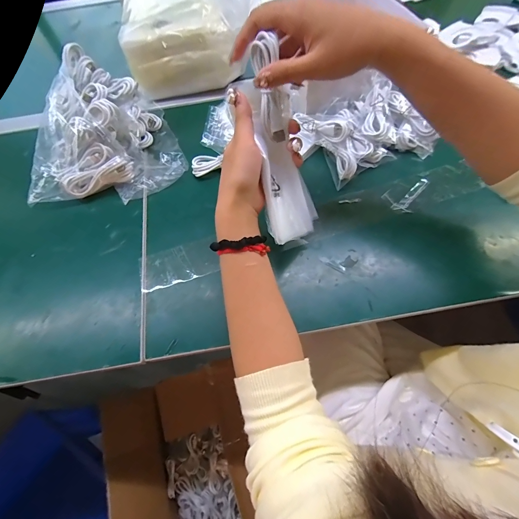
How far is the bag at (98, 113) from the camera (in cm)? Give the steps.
Edge pixels: (74, 42), (74, 199)
Physical span ≈ 24.4 cm
Apparent span = 199 − 42 = 157 px
Focal length ≈ 280 px
Distance = focal length × physical span / apparent span = 280 × 24.4 / 157 = 43.5 cm
